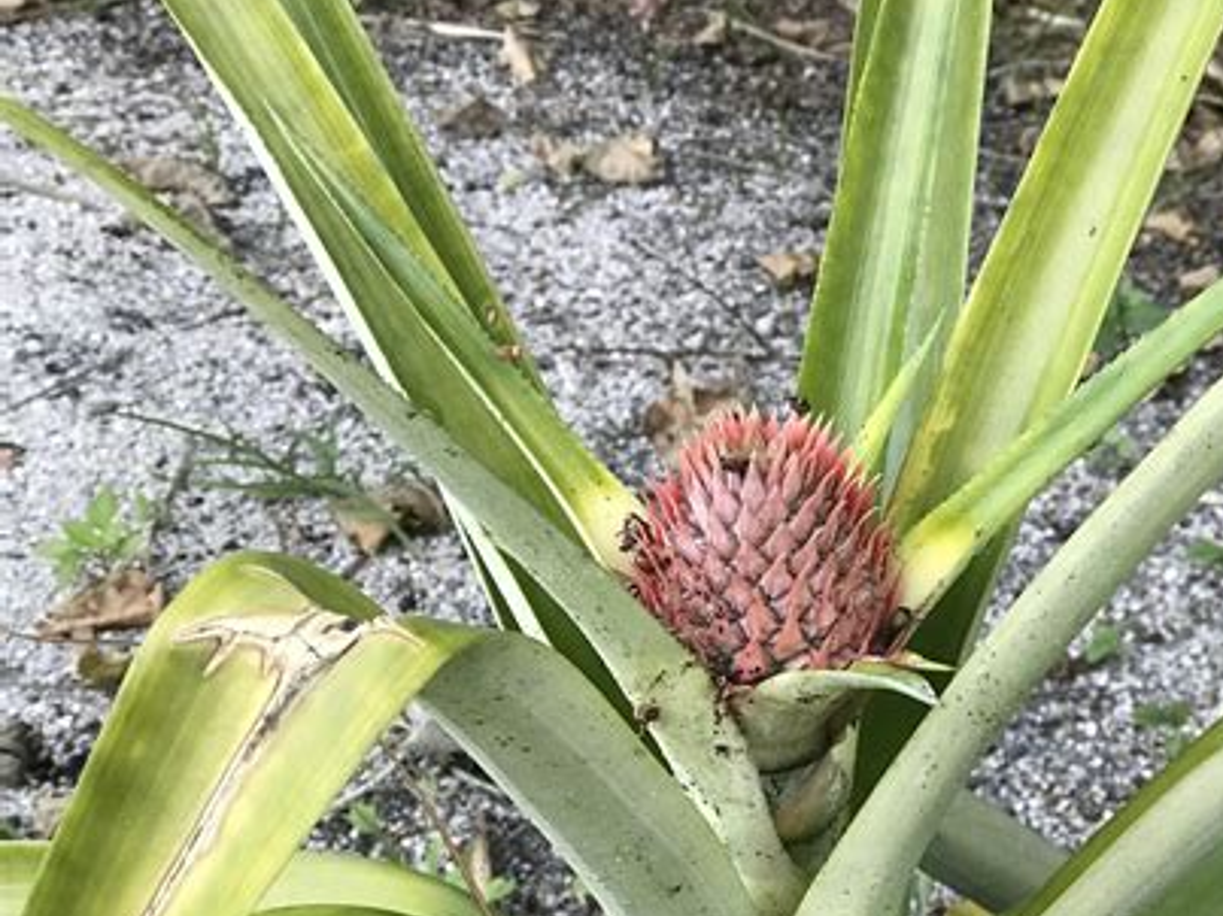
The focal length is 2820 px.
the small green weed at x=101, y=538 depth (from camera):
1.22 m
the green leaf at x=657, y=911 depth estimate:
0.72 m
depth of the dead leaf on ground at x=602, y=159:
1.53 m
true distance the green leaf at x=657, y=911 to the dry brown leaf at x=104, y=608:
0.55 m
distance from camera to the dry brown leaf at x=104, y=608:
1.21 m
